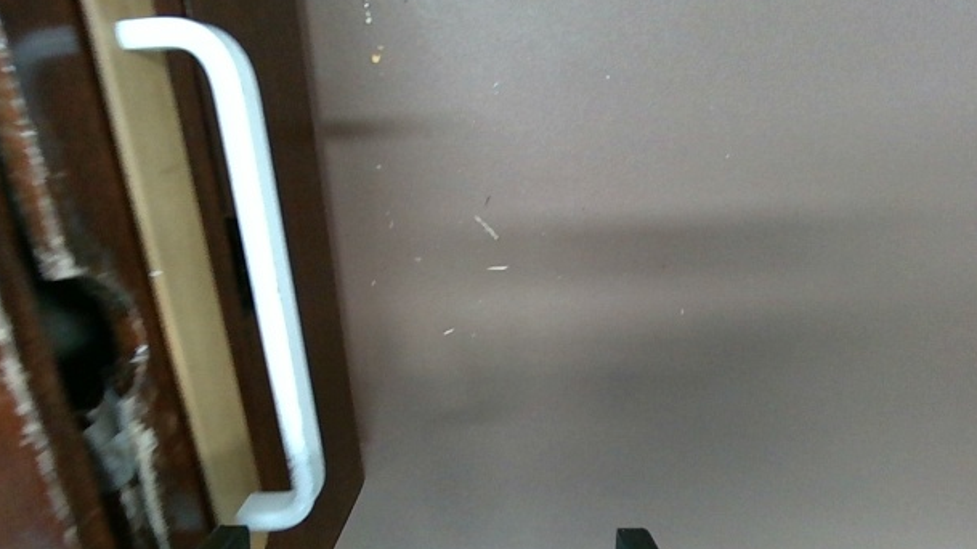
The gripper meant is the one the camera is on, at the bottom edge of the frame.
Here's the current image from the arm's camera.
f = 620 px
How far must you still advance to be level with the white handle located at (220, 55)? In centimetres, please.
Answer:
1.7
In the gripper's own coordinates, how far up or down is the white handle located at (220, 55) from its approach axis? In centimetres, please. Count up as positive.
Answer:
13.1
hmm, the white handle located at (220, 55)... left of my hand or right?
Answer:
left
